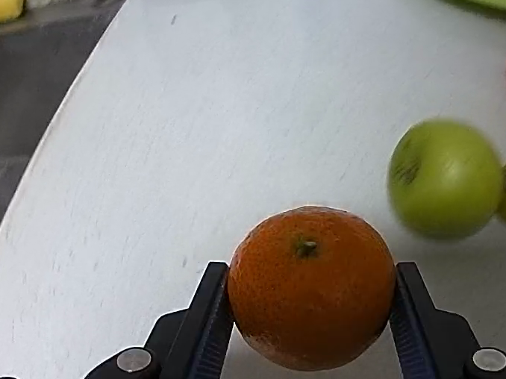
### For the green apple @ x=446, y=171 to come late in a sideways sweep across the picture, which side should the sweep start on, left or right?
(1) left
(2) right
1

### Printed on a clear overhead transparency and flipped over, which side of the brown round fruit @ x=313, y=271 would the green apple show up on, right or left?
(1) left
(2) right
1

### A time-of-flight sensor at the camera times light round trips. Which gives the shorter round trip: the brown round fruit @ x=313, y=271 or the green apple?
(1) the green apple
(2) the brown round fruit
2

